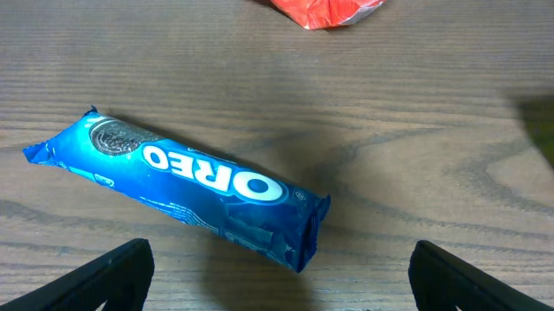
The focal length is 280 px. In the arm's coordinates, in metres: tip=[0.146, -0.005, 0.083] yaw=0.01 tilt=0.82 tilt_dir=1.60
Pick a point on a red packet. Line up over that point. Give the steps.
Red packet: pixel (318, 14)
Spot straight below the gripper: (278, 257)
Error right in the picture ≈ 0.032 m
Error up in the picture ≈ 0.196 m
Picture right, in the arm's axes = (cos(yaw), sin(yaw)) = (cos(0.01), sin(0.01)) = (1.000, 0.010)
Picture up, in the arm's axes = (-sin(yaw), cos(yaw)) = (-0.010, 1.000)
Move = error right × picture right + error up × picture up = 0.032 × (1.000, 0.010) + 0.196 × (-0.010, 1.000) = (0.030, 0.196) m
New position = tip + move = (0.146, -0.005) + (0.030, 0.196) = (0.176, 0.191) m
Length of the move = √(0.030² + 0.196²) = 0.198 m
Lined up before the move (within 0.02 m)? 0.198 ≥ 0.02, so no
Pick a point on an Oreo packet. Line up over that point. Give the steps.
Oreo packet: pixel (264, 212)
Spot straight below the gripper: (278, 257)
Error right in the picture ≈ -0.008 m
Error up in the picture ≈ 0.024 m
Picture right, in the arm's axes = (cos(yaw), sin(yaw)) = (cos(0.01), sin(0.01)) = (1.000, 0.010)
Picture up, in the arm's axes = (-sin(yaw), cos(yaw)) = (-0.010, 1.000)
Move = error right × picture right + error up × picture up = -0.008 × (1.000, 0.010) + 0.024 × (-0.010, 1.000) = (-0.008, 0.024) m
New position = tip + move = (0.146, -0.005) + (-0.008, 0.024) = (0.138, 0.019) m
Length of the move = √((-0.008)² + 0.024²) = 0.025 m
Lined up before the move (within 0.02 m)? 0.025 ≥ 0.02, so no
